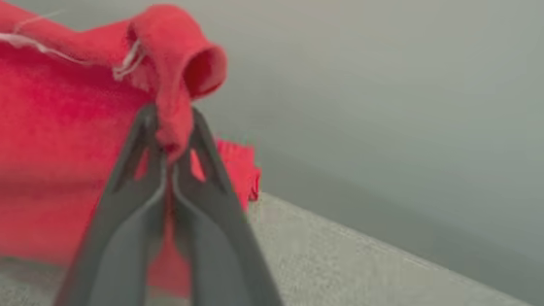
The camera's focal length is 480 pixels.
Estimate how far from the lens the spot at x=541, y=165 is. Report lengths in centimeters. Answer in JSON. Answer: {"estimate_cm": 44.5}
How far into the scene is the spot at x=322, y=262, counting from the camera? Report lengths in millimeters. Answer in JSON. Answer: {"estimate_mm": 289}
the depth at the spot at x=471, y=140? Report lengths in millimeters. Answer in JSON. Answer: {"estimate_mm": 443}
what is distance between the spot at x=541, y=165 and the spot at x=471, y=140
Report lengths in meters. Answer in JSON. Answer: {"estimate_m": 0.055}
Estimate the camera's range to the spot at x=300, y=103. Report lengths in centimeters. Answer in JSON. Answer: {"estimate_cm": 45.9}
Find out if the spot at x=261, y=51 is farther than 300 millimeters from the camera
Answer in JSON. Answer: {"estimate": true}
